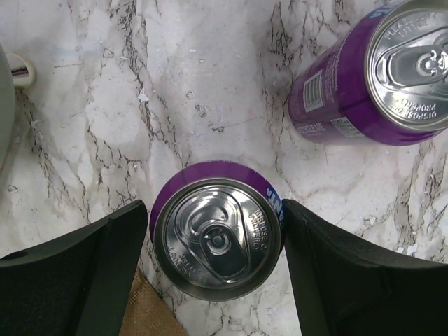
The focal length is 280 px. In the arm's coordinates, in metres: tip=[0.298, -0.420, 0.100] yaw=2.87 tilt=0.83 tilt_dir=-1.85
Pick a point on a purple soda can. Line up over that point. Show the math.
Purple soda can: pixel (217, 217)
Going straight down, the gripper lands at: (213, 205)
Gap right in the image ≈ 0.003 m
Gap up in the image ≈ 0.002 m
Image right, in the arm's axes = (cos(yaw), sin(yaw)) = (cos(2.87), sin(2.87)) = (-0.963, 0.268)
Image up, in the arm's axes = (-sin(yaw), cos(yaw)) = (-0.268, -0.963)
Move = gap right * image right + gap up * image up = 0.003 * (-0.963, 0.268) + 0.002 * (-0.268, -0.963) = (-0.003, -0.001) m
Goal = tip + move = (0.298, -0.420) + (-0.003, -0.001) = (0.295, -0.421) m
Distance to move = sqrt((-0.003)^2 + (-0.001)^2) = 0.003 m
Lined up already (within 0.02 m)? 0.003 < 0.02, so yes
